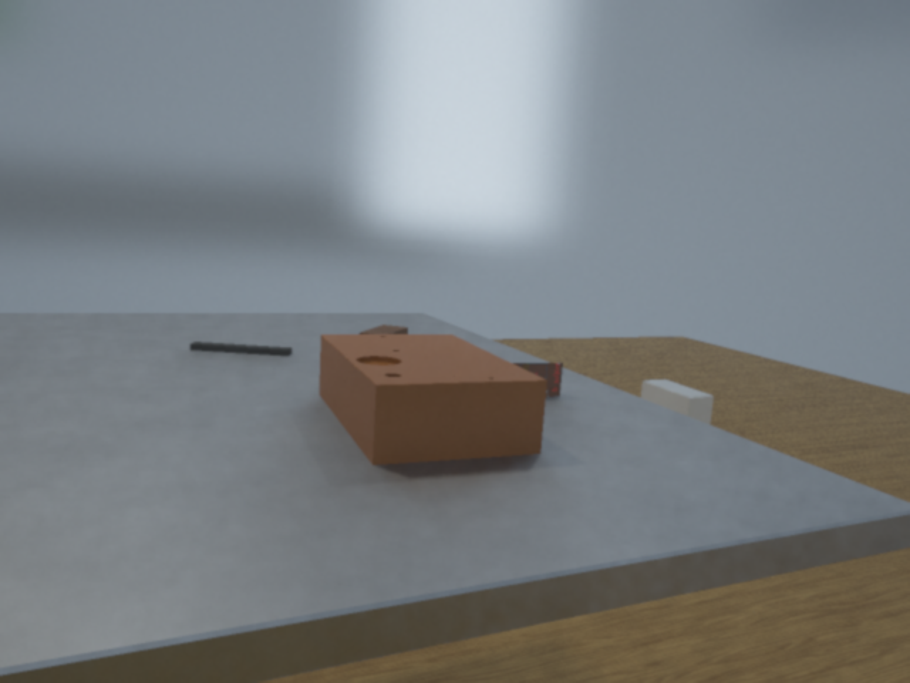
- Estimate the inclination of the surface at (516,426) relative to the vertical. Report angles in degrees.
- Approx. 0°
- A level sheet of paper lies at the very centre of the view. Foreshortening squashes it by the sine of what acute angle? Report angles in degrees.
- Approx. 10°
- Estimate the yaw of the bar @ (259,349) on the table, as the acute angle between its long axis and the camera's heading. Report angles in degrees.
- Approx. 90°
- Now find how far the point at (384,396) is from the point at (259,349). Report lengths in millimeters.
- Approx. 425 mm
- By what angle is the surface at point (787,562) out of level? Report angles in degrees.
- Approx. 90°
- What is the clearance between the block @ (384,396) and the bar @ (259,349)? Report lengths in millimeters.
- Approx. 193 mm
